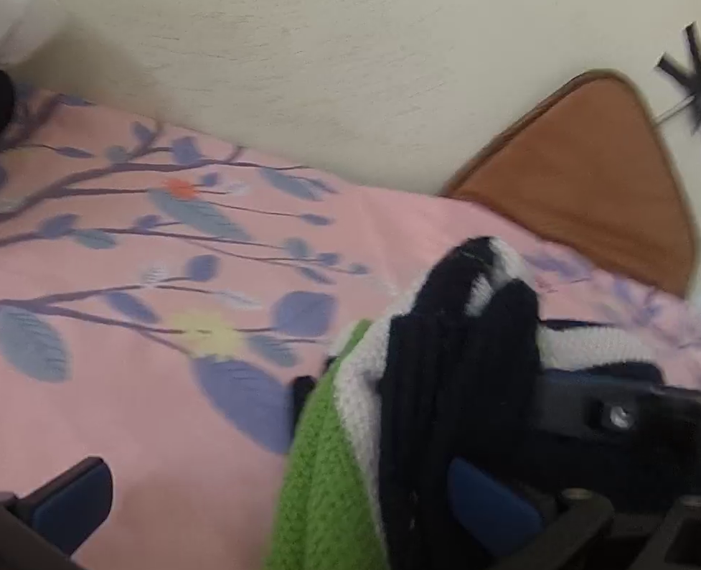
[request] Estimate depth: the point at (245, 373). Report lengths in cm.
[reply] 21.0 cm
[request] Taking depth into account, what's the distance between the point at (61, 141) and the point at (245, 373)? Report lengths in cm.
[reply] 22.0 cm
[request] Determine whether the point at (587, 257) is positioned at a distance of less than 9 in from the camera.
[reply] no
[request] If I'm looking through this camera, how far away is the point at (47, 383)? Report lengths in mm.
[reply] 163 mm
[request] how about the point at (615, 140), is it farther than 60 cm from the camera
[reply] no
